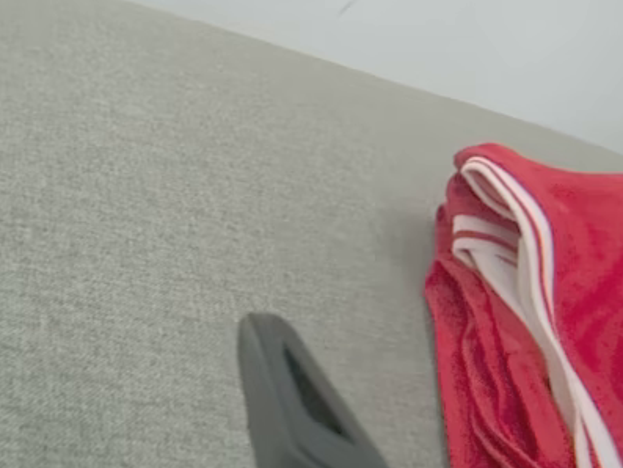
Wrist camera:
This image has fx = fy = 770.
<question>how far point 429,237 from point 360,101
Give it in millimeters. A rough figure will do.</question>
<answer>117 millimetres</answer>
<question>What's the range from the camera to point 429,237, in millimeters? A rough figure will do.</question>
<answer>303 millimetres</answer>
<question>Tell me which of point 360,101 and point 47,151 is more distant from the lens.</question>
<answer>point 360,101</answer>
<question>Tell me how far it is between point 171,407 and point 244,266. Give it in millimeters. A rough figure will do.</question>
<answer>64 millimetres</answer>
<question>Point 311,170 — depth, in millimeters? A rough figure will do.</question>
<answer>298 millimetres</answer>
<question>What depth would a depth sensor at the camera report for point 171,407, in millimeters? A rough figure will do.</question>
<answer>177 millimetres</answer>
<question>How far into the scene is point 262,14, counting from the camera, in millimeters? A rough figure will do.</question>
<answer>608 millimetres</answer>
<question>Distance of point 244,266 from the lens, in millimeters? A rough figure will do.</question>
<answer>231 millimetres</answer>
